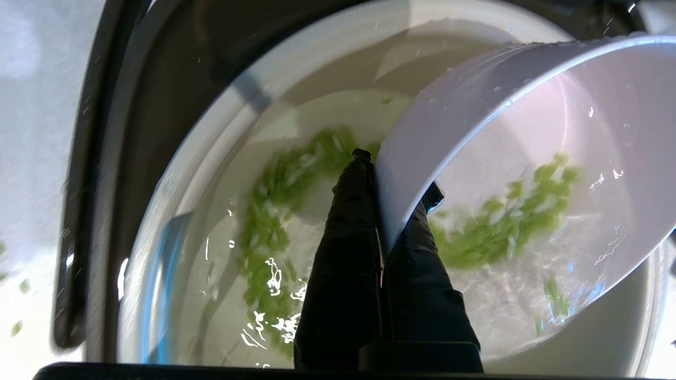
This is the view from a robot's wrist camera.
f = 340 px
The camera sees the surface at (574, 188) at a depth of 152 millimetres.
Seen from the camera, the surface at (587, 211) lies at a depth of 153 millimetres.
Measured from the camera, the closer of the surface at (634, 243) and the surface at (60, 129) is the surface at (634, 243).
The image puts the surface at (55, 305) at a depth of 239 millimetres.
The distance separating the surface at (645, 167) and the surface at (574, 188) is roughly 25 millimetres.
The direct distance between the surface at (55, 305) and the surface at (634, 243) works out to 340 millimetres.
